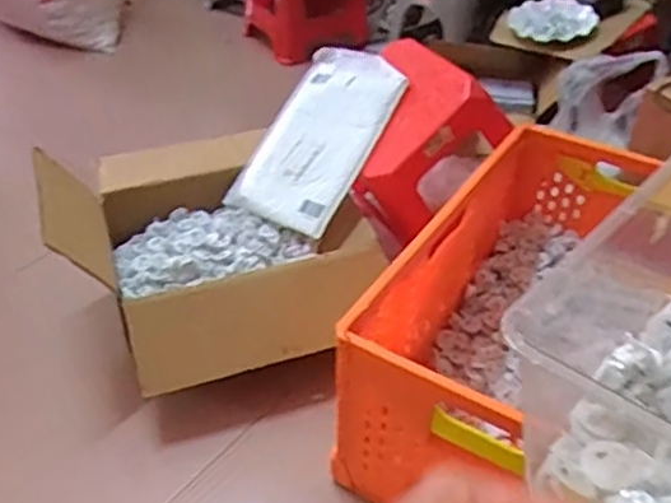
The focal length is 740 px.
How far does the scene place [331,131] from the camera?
1.244 m

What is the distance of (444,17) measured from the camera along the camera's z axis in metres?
1.756

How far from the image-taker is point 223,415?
115.4 cm

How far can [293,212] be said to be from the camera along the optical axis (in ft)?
4.023

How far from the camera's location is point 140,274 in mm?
1191

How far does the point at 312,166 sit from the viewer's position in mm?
1249

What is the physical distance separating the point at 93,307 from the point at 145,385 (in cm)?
35.0

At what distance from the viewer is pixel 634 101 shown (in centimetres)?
138.0

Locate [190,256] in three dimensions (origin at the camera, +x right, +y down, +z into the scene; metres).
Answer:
(-0.235, 0.008, 1.198)

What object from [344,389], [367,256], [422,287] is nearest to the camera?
[344,389]

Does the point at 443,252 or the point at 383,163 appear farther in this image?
the point at 383,163

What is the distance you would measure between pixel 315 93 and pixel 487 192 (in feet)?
1.278

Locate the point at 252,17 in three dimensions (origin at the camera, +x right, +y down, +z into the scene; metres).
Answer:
(-0.233, -0.660, 2.078)

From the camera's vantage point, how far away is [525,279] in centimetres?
129.4

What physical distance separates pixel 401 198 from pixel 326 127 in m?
0.174

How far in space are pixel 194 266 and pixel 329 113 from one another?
34.4cm

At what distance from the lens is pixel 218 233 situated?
4.079ft

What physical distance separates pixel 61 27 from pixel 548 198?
146.4 centimetres

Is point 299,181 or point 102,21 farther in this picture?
point 102,21

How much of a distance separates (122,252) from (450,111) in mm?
614

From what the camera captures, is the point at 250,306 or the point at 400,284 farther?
the point at 250,306

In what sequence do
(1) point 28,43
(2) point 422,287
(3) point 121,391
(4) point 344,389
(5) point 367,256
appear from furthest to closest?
(1) point 28,43 > (3) point 121,391 > (5) point 367,256 > (2) point 422,287 > (4) point 344,389

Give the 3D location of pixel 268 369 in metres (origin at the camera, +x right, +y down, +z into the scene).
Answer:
(-0.104, 0.182, 1.137)
